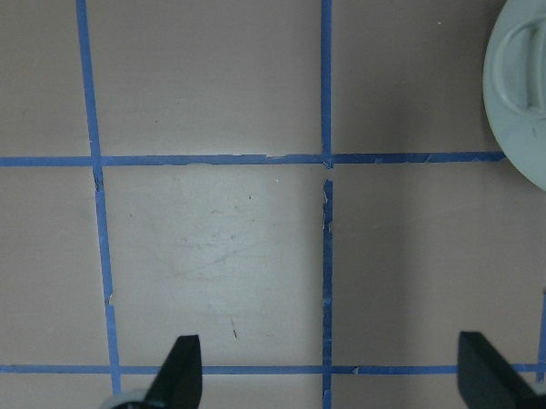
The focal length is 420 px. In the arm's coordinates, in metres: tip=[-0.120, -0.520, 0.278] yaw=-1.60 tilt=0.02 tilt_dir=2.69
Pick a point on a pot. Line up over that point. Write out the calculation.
Pot: at (531, 82)
Spot straight below the gripper: (309, 212)
Error right in the image ≈ 0.163 m
Error up in the image ≈ 0.115 m
Image right, in the arm's axes = (cos(yaw), sin(yaw)) = (cos(-1.60), sin(-1.60)) = (-0.029, -1.000)
Image up, in the arm's axes = (-sin(yaw), cos(yaw)) = (1.000, -0.029)
Move = error right · image right + error up · image up = 0.163 · (-0.029, -1.000) + 0.115 · (1.000, -0.029) = (0.110, -0.166) m
New position = tip + move = (-0.120, -0.520) + (0.110, -0.166) = (-0.010, -0.686) m
Length of the move = √(0.110² + (-0.166)²) = 0.199 m
Lined up already (within 0.02 m)? 0.199 ≥ 0.02, so no
